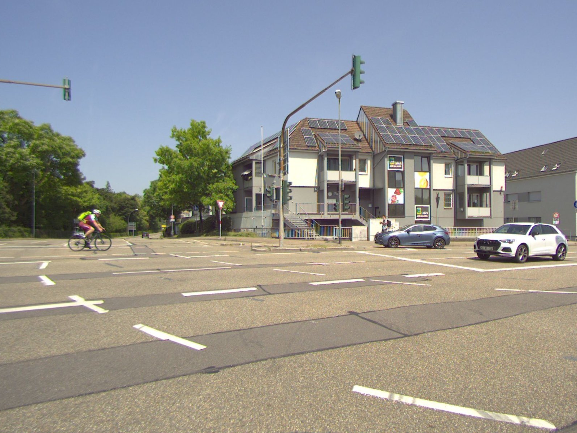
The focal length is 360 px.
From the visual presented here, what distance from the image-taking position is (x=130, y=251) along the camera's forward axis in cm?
1432

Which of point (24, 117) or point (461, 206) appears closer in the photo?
point (461, 206)

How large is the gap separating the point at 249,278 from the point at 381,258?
6.68 metres

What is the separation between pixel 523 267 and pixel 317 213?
20.9 meters

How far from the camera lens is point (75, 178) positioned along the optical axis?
186 feet

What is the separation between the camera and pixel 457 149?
117ft

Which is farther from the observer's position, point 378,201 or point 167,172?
point 167,172

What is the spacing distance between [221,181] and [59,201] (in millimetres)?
41113

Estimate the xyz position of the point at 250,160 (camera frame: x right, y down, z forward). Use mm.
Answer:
(-4162, -5901, 39111)

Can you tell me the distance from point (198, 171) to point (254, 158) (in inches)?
229

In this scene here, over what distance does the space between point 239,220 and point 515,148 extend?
4344cm

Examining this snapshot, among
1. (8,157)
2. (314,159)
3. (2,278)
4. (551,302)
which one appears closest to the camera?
(551,302)

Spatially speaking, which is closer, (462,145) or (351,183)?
(351,183)

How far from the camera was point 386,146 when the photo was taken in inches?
1249

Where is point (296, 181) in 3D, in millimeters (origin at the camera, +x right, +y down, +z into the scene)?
(734, -3093, 32592)

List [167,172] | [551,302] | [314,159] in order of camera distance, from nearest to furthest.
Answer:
1. [551,302]
2. [314,159]
3. [167,172]

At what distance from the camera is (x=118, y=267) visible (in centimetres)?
995

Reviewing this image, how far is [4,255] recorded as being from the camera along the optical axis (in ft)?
41.3

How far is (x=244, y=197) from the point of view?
3906cm

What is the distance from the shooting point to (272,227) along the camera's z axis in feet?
102

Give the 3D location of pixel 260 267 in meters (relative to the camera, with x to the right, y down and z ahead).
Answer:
(-0.82, 1.45, 10.54)

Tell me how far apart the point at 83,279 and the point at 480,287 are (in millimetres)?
8828

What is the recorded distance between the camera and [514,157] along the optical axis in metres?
51.4
